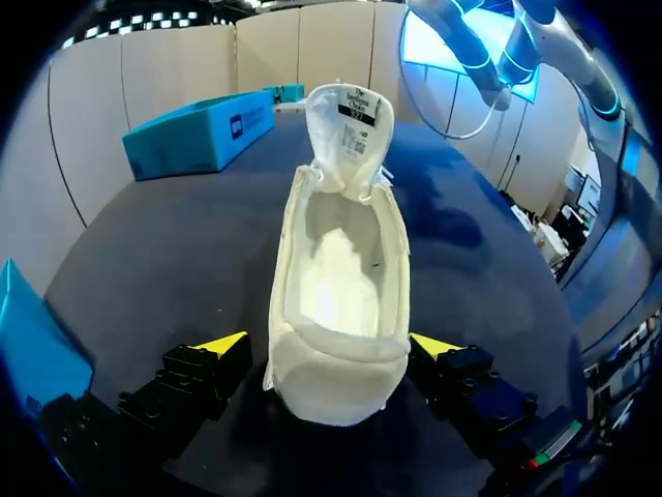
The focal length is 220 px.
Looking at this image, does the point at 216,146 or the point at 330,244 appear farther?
the point at 216,146

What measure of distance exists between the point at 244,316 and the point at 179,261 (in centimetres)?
12.2

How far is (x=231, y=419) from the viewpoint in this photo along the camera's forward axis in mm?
118

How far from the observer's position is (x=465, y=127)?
1530 millimetres

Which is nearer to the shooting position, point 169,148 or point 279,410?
point 279,410

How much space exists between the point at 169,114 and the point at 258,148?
0.36 meters

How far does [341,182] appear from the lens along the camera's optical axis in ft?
0.62

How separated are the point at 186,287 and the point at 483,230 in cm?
42.4

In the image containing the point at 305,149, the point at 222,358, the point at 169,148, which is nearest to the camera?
the point at 222,358

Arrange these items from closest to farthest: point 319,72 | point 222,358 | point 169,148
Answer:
point 222,358 < point 169,148 < point 319,72

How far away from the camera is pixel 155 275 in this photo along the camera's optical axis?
0.20m

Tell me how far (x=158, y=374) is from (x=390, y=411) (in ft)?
0.51

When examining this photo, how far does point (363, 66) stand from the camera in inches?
59.08

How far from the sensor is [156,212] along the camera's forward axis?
29.1cm

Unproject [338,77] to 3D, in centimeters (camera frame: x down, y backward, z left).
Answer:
(-175.7, -166.0, -9.7)

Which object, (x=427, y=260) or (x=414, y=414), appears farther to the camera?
(x=427, y=260)

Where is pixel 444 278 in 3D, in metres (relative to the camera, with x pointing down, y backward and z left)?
(0.028, -0.223, -0.131)

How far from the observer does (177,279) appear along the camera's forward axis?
8.02 inches

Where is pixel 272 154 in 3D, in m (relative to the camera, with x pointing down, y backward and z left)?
(-0.222, -0.445, 0.127)

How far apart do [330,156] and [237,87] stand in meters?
2.92

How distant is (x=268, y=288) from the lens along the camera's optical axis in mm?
206

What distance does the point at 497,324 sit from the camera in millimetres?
179

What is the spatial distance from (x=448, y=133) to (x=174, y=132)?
2.19 meters
